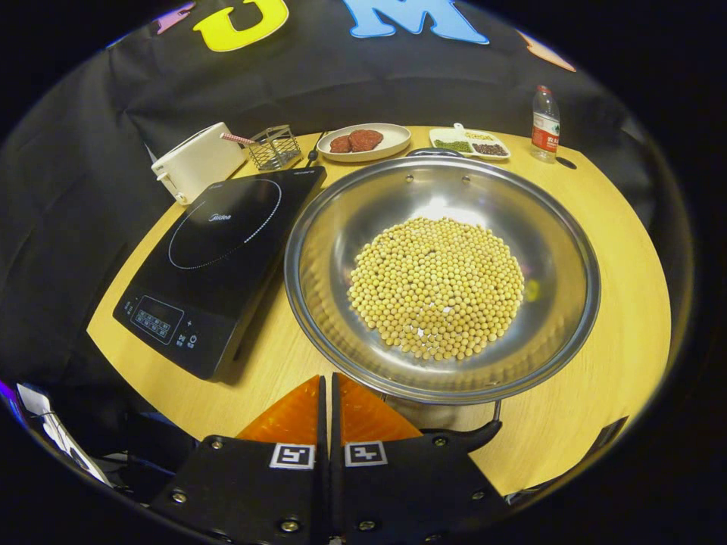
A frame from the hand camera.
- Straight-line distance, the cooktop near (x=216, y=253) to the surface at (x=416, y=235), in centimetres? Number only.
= 23.7
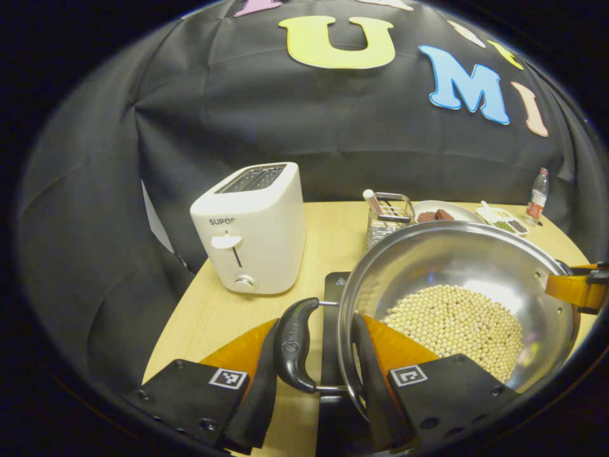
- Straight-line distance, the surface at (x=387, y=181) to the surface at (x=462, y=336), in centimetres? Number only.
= 50.5
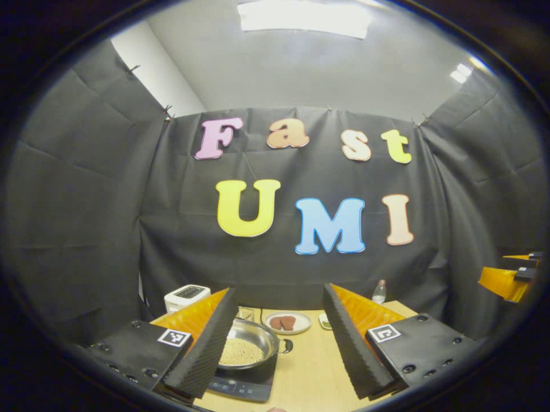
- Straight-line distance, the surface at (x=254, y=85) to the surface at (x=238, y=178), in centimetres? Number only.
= 212.1
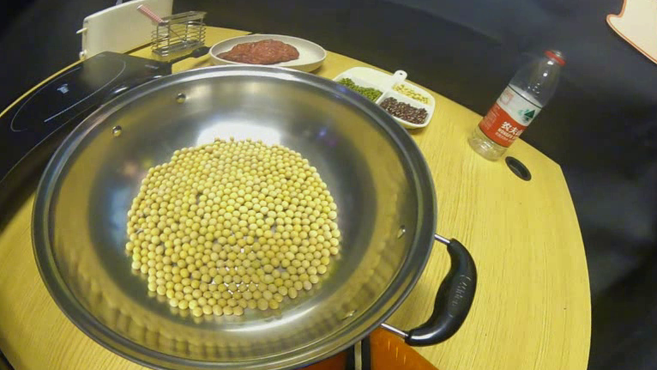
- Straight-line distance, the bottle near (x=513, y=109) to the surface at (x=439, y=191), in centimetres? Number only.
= 18.1
